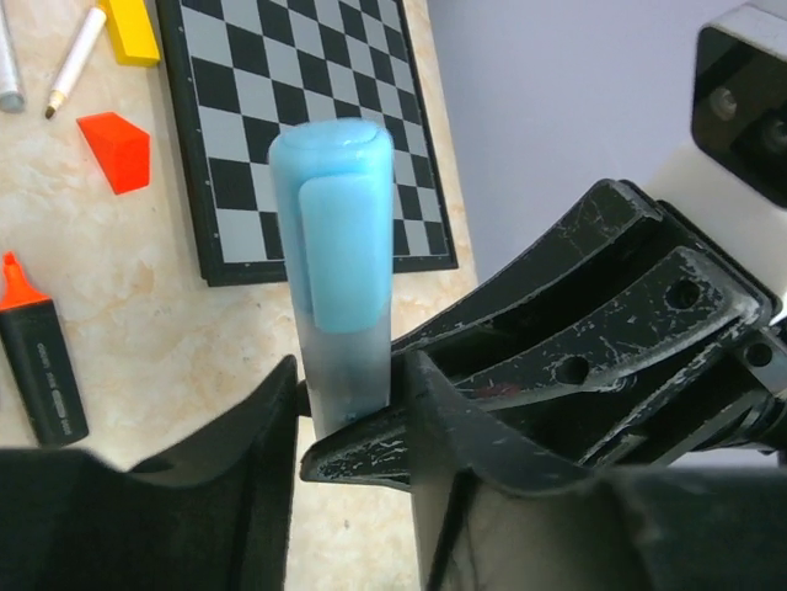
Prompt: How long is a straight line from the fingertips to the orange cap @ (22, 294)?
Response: 0.198 m

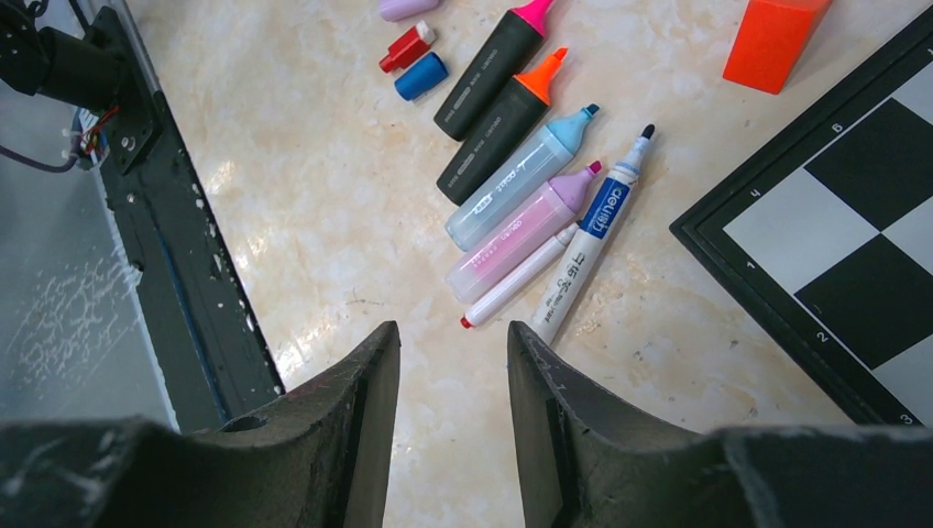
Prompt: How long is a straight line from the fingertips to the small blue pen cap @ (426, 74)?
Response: 0.196 m

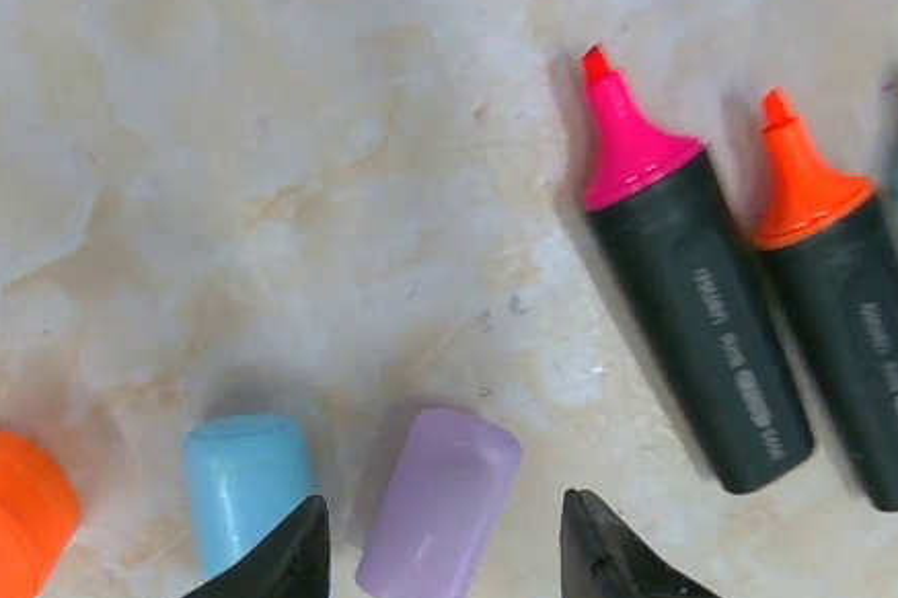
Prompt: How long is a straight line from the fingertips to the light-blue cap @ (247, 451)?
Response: 0.042 m

